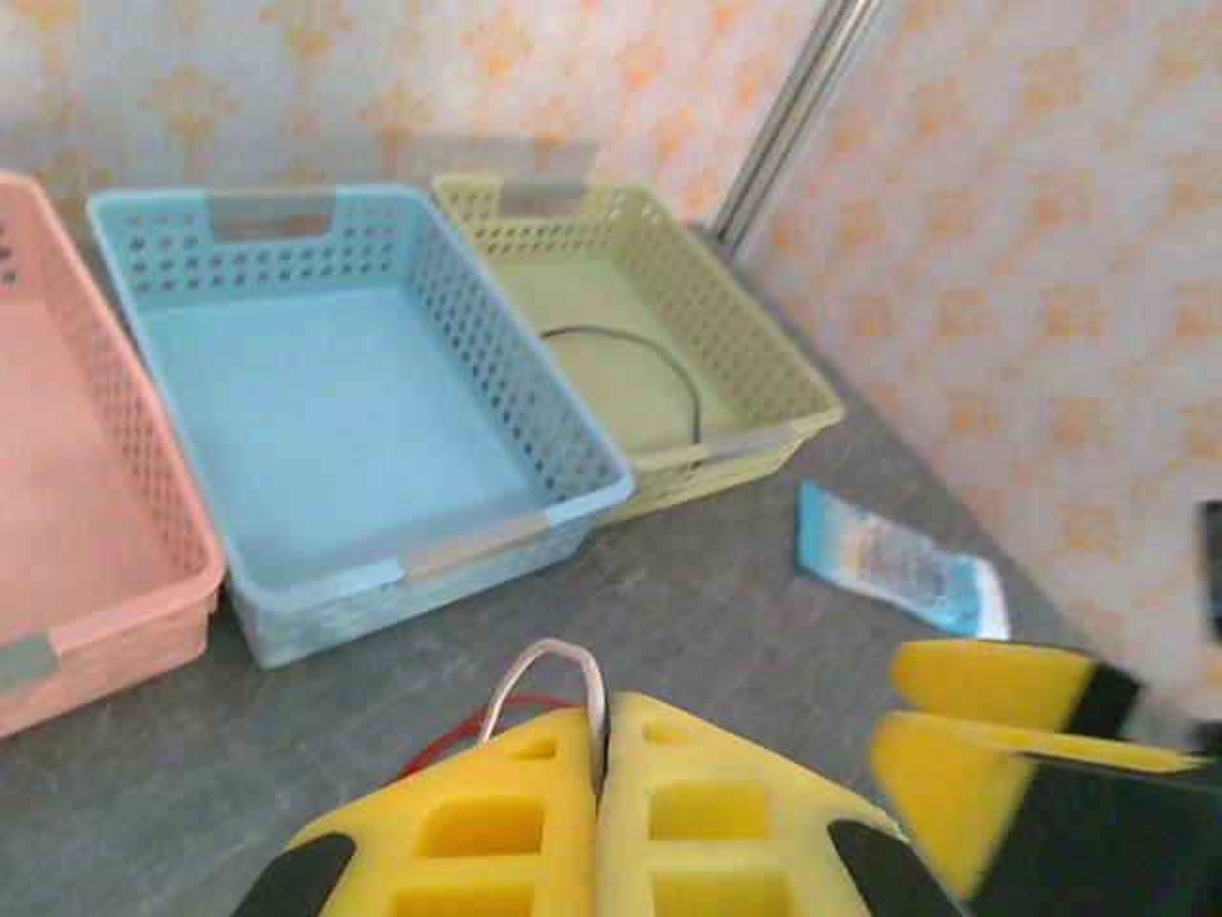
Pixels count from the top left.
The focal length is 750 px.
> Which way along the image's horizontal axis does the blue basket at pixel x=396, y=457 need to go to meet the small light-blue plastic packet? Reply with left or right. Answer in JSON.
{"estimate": "right"}
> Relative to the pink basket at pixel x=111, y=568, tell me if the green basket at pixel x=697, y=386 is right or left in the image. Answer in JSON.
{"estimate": "right"}
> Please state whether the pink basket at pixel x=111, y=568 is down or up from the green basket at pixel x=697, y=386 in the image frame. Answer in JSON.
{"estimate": "down"}
